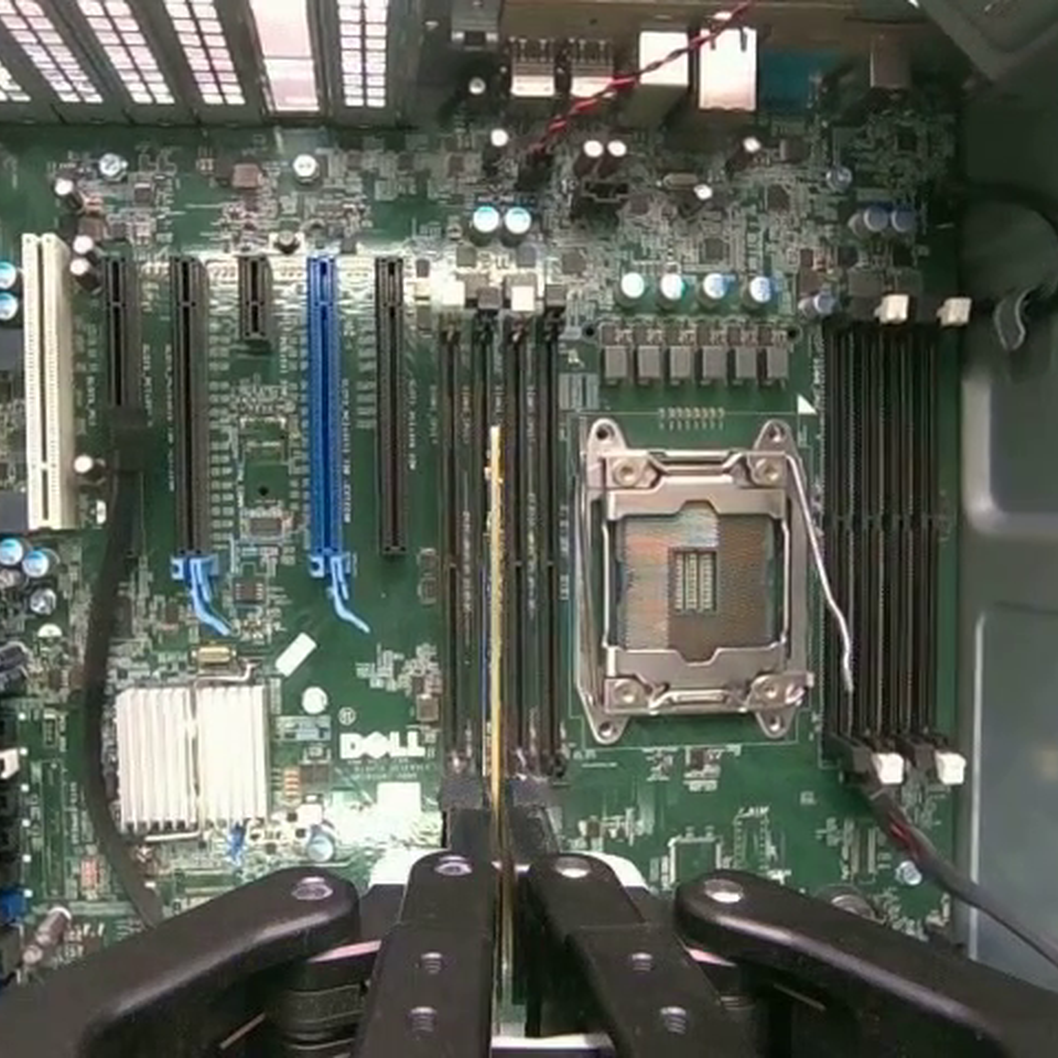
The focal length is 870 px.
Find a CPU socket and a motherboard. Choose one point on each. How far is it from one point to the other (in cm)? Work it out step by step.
CPU socket: at (691, 538), depth ≈ 27.6 cm
Motherboard: at (378, 545), depth ≈ 27.0 cm
Difference across the image ≈ 9.9 cm
Depth difference = 27.6 − 27.0 = 0.6 cm
Distance = √(difference across the image² + depth difference²) = √(9.9² + 0.6²) = 9.9 cm
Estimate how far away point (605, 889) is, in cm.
10.5
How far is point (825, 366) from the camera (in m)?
0.28
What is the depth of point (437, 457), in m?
0.27
